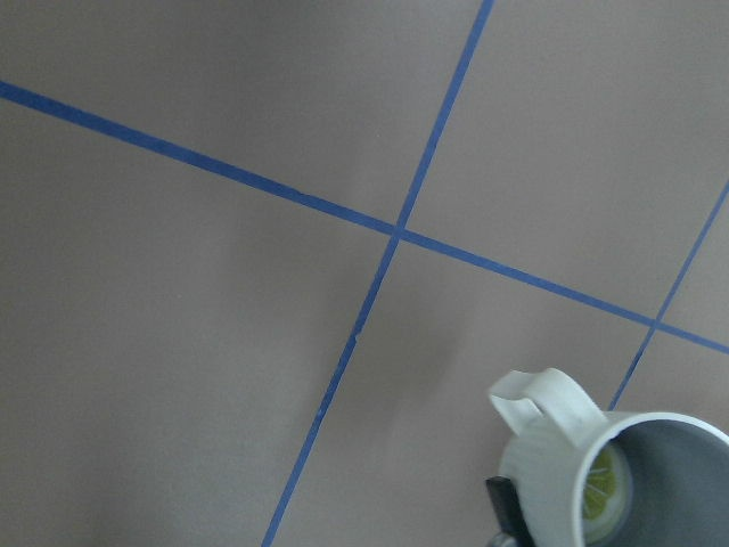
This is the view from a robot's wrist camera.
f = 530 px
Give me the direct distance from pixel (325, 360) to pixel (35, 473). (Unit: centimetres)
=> 24.6
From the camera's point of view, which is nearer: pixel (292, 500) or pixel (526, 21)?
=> pixel (526, 21)
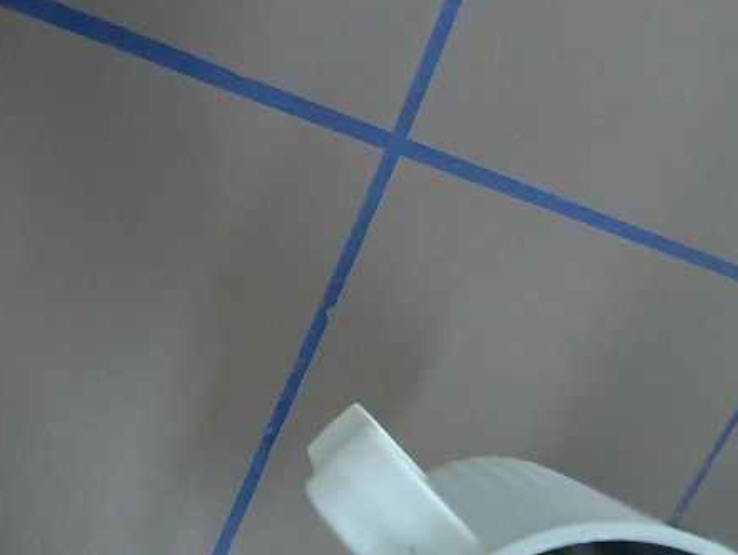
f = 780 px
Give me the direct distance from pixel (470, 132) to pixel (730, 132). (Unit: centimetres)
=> 19.6
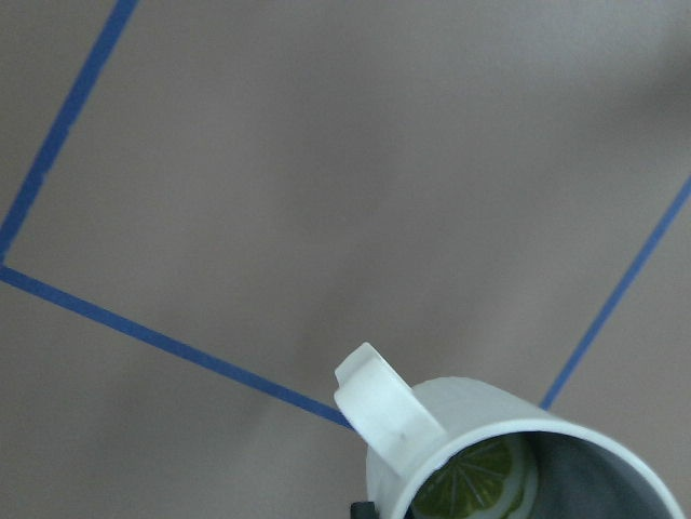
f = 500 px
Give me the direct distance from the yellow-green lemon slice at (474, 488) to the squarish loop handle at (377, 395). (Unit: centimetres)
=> 7.9
